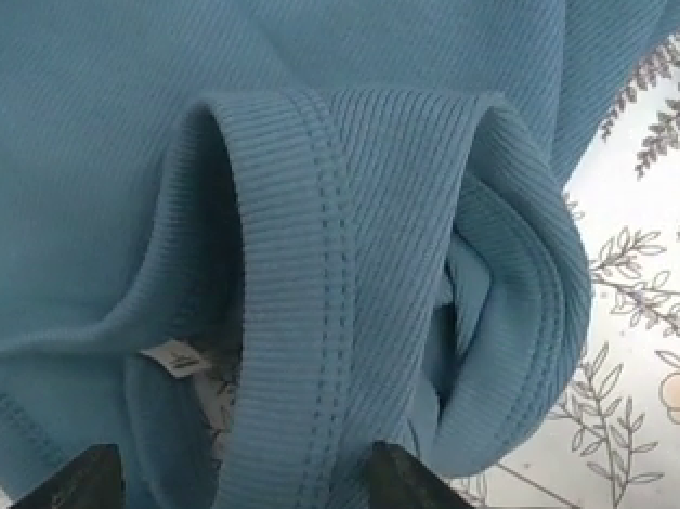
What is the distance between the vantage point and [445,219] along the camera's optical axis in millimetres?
146

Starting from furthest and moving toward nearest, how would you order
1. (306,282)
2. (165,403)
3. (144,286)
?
1. (165,403)
2. (144,286)
3. (306,282)

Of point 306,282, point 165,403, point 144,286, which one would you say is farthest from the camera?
point 165,403

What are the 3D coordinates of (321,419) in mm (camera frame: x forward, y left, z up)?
(146, 3, -28)

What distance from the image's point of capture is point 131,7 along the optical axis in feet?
0.602

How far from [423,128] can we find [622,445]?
0.388 feet

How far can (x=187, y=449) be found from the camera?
20.6 cm

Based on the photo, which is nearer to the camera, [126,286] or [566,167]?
[126,286]

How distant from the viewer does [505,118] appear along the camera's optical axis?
156 millimetres

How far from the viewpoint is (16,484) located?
0.204 m

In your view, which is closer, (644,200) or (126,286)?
(126,286)

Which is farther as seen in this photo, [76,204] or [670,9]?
[670,9]

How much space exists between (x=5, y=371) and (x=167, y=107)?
8.3 centimetres

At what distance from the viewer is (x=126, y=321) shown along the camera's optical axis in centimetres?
17.6

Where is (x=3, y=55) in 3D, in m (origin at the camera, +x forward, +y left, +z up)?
(0.184, 0.073, 0.043)

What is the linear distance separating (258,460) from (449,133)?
0.064 metres

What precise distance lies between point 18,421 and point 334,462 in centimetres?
10.3

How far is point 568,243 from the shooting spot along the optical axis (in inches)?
7.05

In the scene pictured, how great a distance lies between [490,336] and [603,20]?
0.073m

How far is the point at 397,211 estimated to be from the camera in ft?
0.477

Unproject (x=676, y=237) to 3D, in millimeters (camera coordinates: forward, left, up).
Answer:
(218, -82, 4)

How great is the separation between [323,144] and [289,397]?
0.043 meters

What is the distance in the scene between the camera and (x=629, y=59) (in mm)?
202
